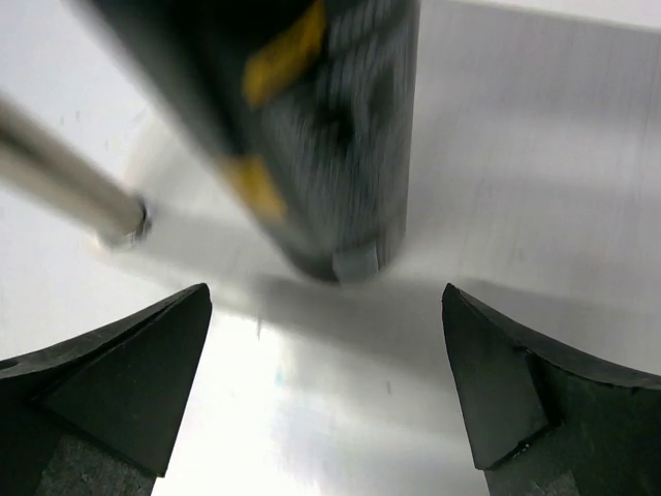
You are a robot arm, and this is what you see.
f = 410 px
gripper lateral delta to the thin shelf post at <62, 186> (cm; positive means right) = -9.5
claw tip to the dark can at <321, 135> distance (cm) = 8.1
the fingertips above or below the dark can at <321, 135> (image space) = below
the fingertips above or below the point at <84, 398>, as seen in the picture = above
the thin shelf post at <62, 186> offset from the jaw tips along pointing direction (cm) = 2.8
